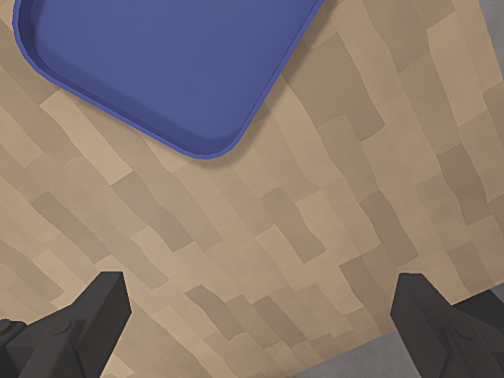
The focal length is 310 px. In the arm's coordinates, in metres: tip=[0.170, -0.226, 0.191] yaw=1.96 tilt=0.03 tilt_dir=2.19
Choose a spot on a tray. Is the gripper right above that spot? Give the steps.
Tray: pixel (166, 60)
Where the gripper would land: (253, 142)
Error right in the picture ≈ -0.067 m
Error up in the picture ≈ 0.066 m
Picture right, in the arm's axes = (cos(yaw), sin(yaw)) = (cos(1.96), sin(1.96)) = (-0.379, 0.925)
Picture up, in the arm's axes = (-sin(yaw), cos(yaw)) = (-0.925, -0.379)
Move = error right · picture right + error up · picture up = -0.067 · (-0.379, 0.925) + 0.066 · (-0.925, -0.379) = (-0.036, -0.087) m
New position = tip + move = (0.170, -0.226) + (-0.036, -0.087) = (0.134, -0.313) m
Distance to move = √((-0.036)² + (-0.087)²) = 0.094 m
Lined up (within 0.02 m)? 0.094 ≥ 0.02, so no
